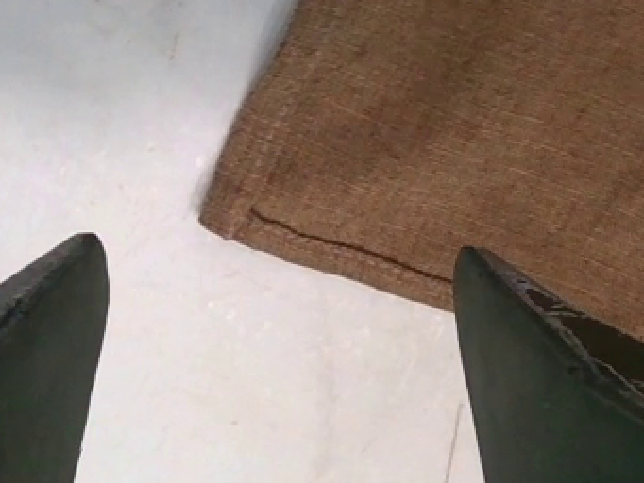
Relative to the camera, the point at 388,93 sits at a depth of 18.7 centimeters.
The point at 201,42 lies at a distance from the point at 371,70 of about 3.9 centimeters.
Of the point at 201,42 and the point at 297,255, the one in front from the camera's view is the point at 201,42.
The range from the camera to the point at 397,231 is 20.4 centimeters.
